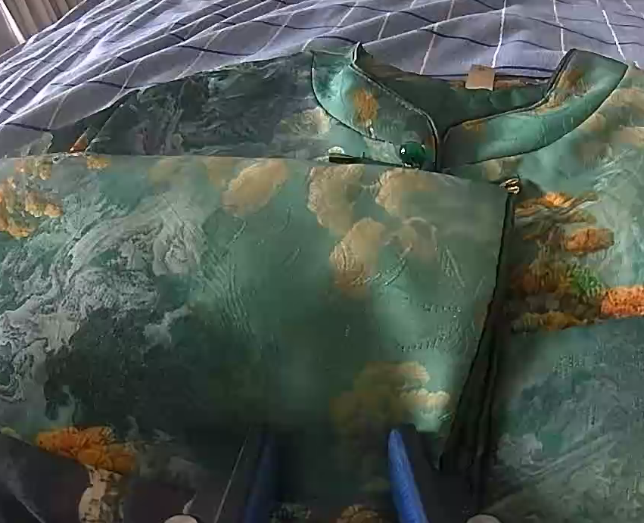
The distance between the lens and the spot at pixel [395, 483] is 91 millimeters.
The distance between the lens and the spot at pixel [624, 75] is 186 millimeters.
The distance between the lens and the spot at pixel [140, 21] is 574 millimeters.
